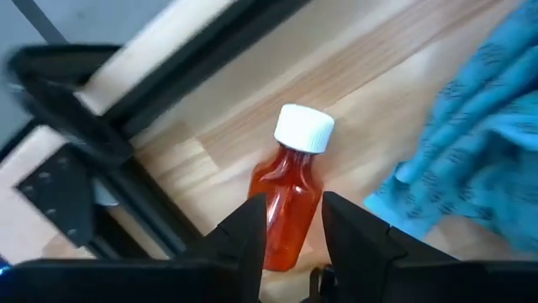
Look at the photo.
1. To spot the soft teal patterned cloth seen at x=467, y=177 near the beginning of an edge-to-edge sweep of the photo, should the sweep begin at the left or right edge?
Right
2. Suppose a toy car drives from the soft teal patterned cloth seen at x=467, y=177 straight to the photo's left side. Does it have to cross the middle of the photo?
Yes
